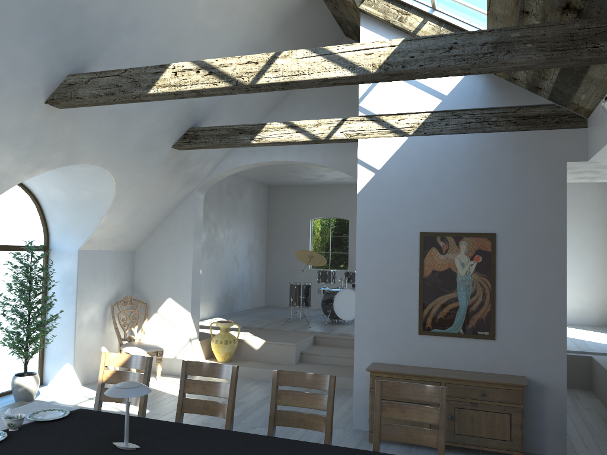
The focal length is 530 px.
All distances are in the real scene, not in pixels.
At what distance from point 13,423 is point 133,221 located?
4420 mm

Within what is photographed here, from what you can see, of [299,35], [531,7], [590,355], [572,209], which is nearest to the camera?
[531,7]

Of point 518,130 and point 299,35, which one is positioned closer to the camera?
point 518,130

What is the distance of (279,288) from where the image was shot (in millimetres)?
12759

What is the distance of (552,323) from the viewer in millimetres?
4976

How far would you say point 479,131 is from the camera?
5295 millimetres

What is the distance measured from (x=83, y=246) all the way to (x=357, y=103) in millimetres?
4104

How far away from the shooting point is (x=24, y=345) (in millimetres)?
6354

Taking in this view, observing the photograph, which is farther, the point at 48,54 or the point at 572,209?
the point at 572,209

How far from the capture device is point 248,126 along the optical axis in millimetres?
6132

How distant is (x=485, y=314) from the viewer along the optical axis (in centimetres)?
517

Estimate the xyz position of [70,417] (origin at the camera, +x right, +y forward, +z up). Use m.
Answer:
(-1.51, 3.40, -1.23)

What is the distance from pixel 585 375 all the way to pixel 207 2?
22.7ft

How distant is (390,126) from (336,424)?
3.25 meters

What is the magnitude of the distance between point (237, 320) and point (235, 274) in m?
1.48

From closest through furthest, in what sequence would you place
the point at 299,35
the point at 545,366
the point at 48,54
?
the point at 48,54, the point at 545,366, the point at 299,35

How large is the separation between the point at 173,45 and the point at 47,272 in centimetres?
317

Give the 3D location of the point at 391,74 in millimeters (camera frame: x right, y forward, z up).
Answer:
(609, 3636, 1060)

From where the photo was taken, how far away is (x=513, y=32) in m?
3.36

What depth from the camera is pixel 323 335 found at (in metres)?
8.76

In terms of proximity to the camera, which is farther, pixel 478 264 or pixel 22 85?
pixel 478 264

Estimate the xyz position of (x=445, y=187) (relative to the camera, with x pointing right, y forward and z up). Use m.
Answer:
(1.45, 5.36, 0.41)

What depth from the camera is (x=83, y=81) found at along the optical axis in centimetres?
446
